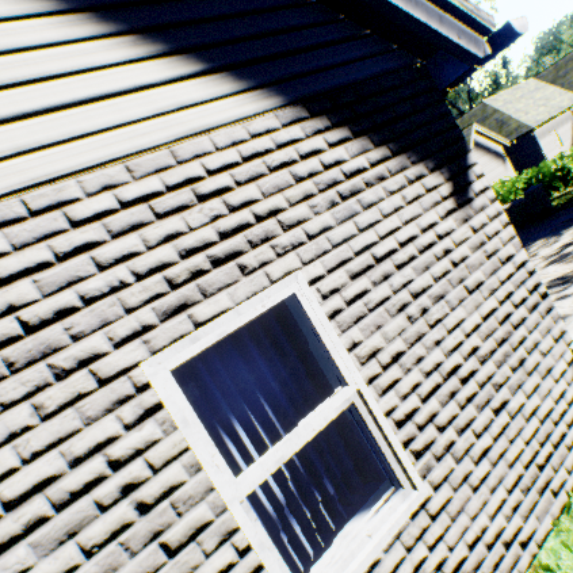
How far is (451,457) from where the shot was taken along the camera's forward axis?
9.13 ft

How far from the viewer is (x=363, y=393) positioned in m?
2.57

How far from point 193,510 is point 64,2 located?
8.62 feet

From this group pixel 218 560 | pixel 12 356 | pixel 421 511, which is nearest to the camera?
pixel 12 356

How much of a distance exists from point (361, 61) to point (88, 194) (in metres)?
2.23

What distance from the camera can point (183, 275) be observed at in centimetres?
226

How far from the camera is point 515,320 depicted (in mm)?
3383

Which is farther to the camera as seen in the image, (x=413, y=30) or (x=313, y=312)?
(x=413, y=30)

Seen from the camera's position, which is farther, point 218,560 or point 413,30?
point 413,30

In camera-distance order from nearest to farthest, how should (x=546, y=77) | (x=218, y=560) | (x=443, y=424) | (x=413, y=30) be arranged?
(x=218, y=560) → (x=443, y=424) → (x=413, y=30) → (x=546, y=77)

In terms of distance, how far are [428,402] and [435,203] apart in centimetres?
148

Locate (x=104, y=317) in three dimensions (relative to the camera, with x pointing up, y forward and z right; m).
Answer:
(-0.15, 2.05, -0.84)

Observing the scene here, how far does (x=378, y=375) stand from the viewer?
2.67 m

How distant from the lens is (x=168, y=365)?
83.4 inches

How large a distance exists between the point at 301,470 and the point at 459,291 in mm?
1704

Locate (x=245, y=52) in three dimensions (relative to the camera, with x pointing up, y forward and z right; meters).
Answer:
(1.47, 2.78, -0.25)

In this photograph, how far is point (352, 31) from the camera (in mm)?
3274

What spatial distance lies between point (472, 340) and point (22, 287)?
9.18 ft

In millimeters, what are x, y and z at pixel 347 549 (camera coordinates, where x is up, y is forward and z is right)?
(-1484, 2396, 347)

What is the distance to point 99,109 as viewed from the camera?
2270 millimetres

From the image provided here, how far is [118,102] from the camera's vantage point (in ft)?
7.62

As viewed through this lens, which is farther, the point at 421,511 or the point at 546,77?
the point at 546,77

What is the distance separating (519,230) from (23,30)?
14.0 metres
